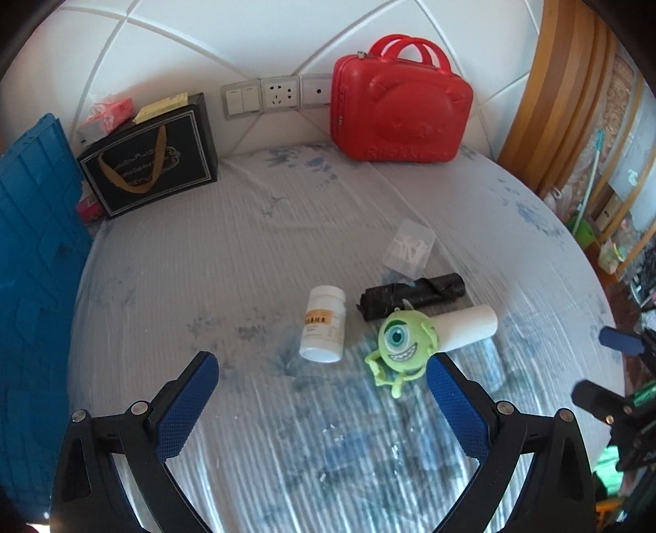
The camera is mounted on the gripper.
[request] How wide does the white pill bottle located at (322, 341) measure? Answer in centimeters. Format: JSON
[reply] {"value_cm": 4.2}
